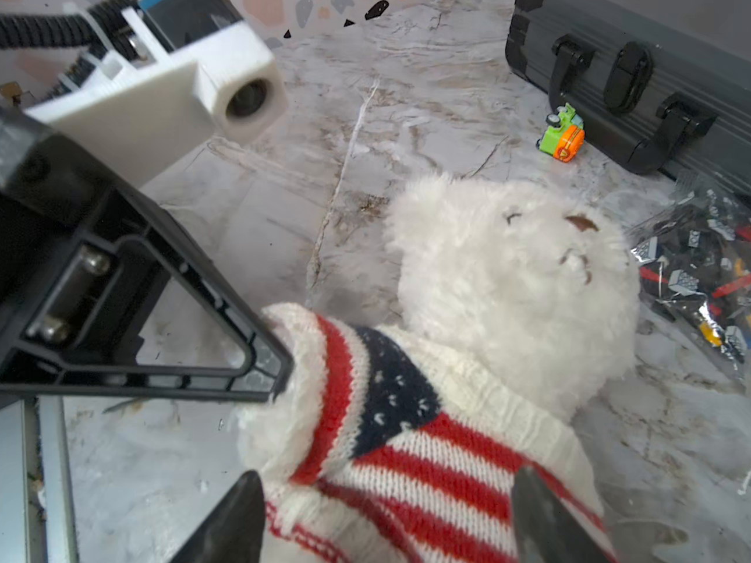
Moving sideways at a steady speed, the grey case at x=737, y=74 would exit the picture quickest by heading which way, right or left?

Right

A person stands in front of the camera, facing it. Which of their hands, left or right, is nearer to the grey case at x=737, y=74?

Left

